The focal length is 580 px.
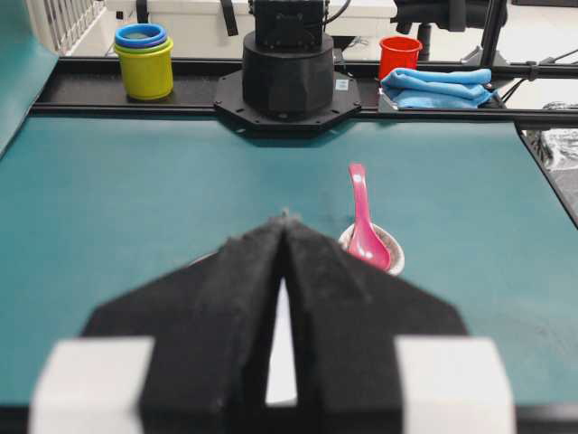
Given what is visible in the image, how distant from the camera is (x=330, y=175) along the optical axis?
624mm

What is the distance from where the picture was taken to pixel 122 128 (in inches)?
27.98

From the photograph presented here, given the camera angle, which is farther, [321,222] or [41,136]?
[41,136]

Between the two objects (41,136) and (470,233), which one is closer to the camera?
(470,233)

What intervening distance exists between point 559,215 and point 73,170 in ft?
1.667

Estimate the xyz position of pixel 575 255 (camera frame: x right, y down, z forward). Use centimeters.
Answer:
(26.8, 3.8, 51.6)

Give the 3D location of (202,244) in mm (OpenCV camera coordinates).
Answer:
(-69, 29, 522)

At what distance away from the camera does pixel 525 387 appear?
1.292ft

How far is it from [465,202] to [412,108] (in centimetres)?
19.7

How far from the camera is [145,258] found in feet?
1.662

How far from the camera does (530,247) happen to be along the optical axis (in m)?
0.525

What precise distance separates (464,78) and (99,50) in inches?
70.26

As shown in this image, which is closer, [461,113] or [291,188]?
[291,188]

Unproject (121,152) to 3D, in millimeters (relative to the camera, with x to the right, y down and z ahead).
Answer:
(-181, -70, 662)

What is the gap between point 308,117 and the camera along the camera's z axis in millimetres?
685

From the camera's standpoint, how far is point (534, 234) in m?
0.540

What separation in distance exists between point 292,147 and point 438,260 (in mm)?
241

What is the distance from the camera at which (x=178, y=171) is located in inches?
24.71

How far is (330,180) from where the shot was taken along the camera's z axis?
617 millimetres

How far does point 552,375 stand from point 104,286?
0.349 m

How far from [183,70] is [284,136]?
0.787ft

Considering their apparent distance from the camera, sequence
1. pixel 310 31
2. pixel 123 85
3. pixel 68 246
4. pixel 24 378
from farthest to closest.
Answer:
pixel 123 85
pixel 310 31
pixel 68 246
pixel 24 378

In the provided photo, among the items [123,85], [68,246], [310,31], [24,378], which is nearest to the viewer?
[24,378]
